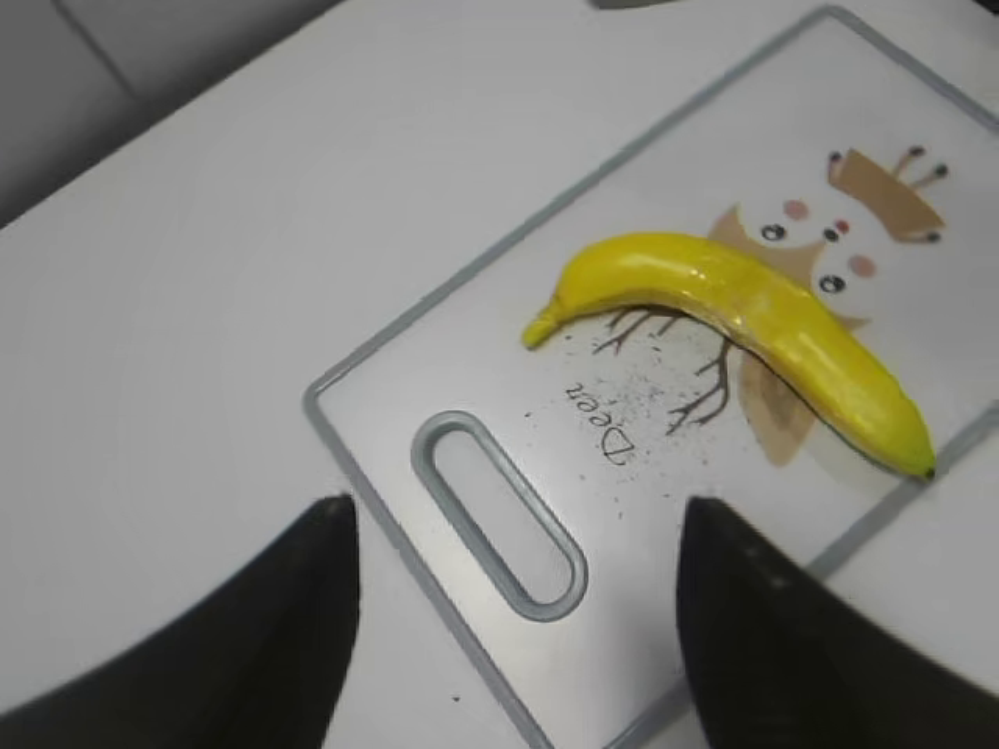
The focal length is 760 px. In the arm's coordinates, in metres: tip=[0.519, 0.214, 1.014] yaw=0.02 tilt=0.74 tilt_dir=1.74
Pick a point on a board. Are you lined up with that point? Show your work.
Board: pixel (470, 392)
Where the gripper would land if lowered straight down: (584, 620)
Error right in the image ≈ -0.053 m
Error up in the image ≈ 0.106 m
Image right, in the arm's axes = (cos(yaw), sin(yaw)) = (cos(0.02), sin(0.02)) = (1.000, 0.020)
Image up, in the arm's axes = (-sin(yaw), cos(yaw)) = (-0.020, 1.000)
Move = error right * image right + error up * image up = -0.053 * (1.000, 0.020) + 0.106 * (-0.020, 1.000) = (-0.055, 0.105) m
Goal = tip + move = (0.519, 0.214) + (-0.055, 0.105) = (0.464, 0.319) m
Distance to move = sqrt((-0.055)^2 + 0.105^2) = 0.119 m
Lined up (within 0.02 m)? 0.119 >= 0.02, so no
